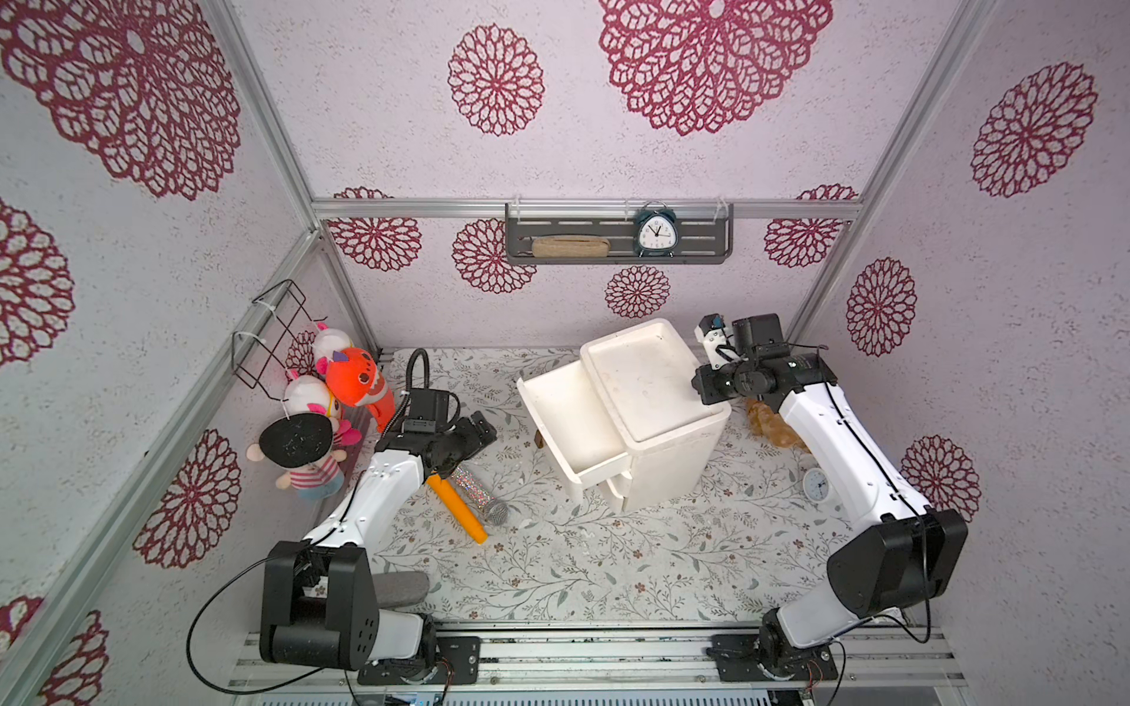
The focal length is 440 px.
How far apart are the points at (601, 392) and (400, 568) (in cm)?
52.2
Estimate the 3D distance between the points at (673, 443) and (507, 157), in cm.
65.0
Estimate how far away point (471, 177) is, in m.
0.913
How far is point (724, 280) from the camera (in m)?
1.123
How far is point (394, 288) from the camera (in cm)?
111.9
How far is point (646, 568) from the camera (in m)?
0.860
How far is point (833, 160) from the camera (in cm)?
89.4
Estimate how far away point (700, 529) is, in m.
0.911
